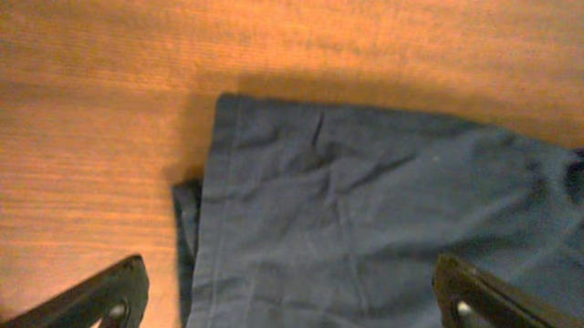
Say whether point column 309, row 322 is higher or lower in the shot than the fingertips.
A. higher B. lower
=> B
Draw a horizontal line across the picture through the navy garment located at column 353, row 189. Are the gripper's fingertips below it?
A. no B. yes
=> B
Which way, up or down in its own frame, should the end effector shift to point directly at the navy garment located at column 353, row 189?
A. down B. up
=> A
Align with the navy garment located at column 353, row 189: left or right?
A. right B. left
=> A
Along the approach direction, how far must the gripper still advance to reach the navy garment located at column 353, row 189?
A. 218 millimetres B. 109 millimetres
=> B
